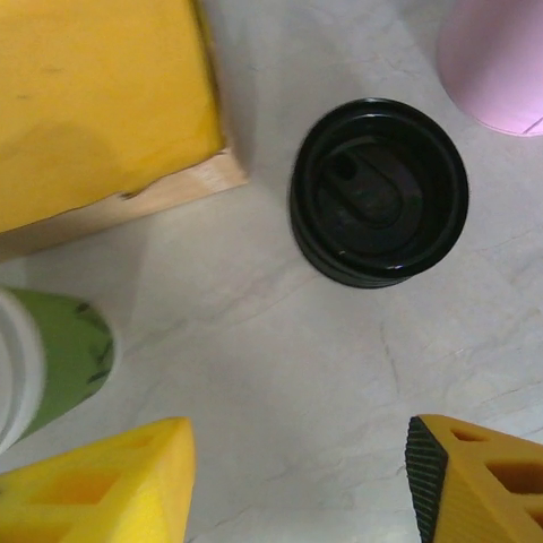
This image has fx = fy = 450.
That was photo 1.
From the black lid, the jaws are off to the left as seen in the photo.
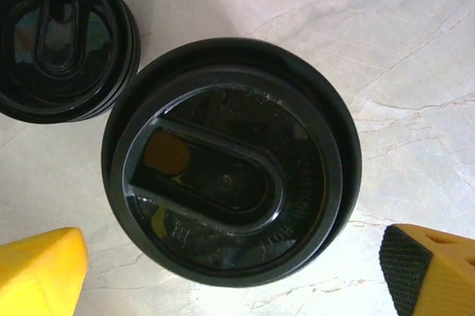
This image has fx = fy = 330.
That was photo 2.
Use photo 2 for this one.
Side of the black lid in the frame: left.
